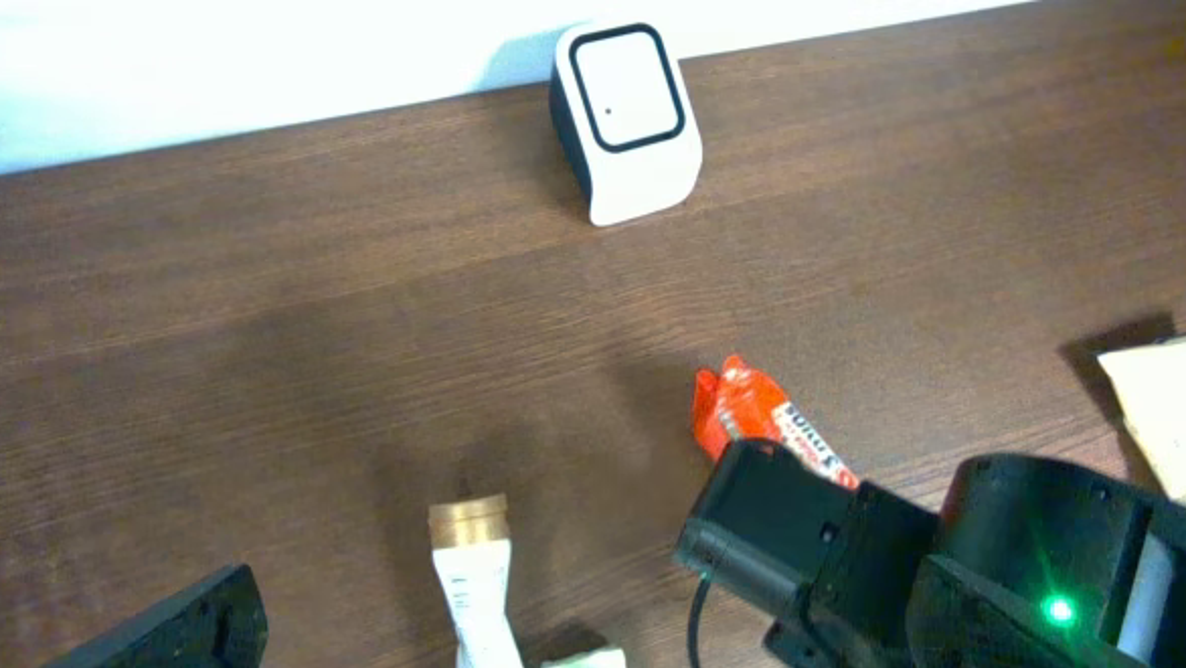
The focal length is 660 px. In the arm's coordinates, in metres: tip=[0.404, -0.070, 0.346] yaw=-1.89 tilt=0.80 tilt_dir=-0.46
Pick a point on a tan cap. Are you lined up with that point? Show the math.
Tan cap: pixel (470, 523)
Spot straight below the gripper: (512, 591)
Error right in the picture: about -0.028 m
Error up in the picture: about 0.038 m
Picture right, in the arm's axes = (cos(yaw), sin(yaw)) = (cos(-1.89), sin(-1.89)) = (-0.314, -0.949)
Picture up, in the arm's axes = (-sin(yaw), cos(yaw)) = (0.949, -0.314)
Move = error right * picture right + error up * picture up = -0.028 * (-0.314, -0.949) + 0.038 * (0.949, -0.314) = (0.045, 0.015) m
New position = tip + move = (0.404, -0.070) + (0.045, 0.015) = (0.449, -0.055) m
Length of the move = sqrt(0.045^2 + 0.015^2) = 0.047 m
Lined up (within 0.02 m)? 0.047 >= 0.02, so no
